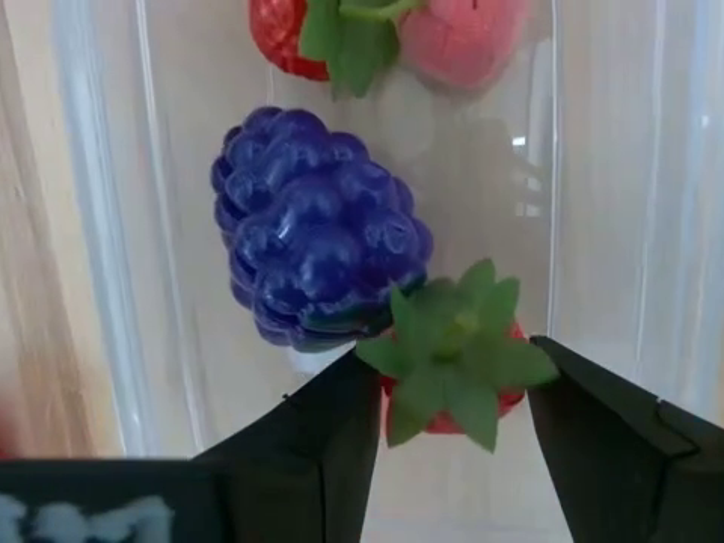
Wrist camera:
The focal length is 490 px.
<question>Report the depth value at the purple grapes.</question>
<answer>10.2 cm.</answer>
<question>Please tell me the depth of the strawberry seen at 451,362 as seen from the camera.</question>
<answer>9.1 cm.</answer>
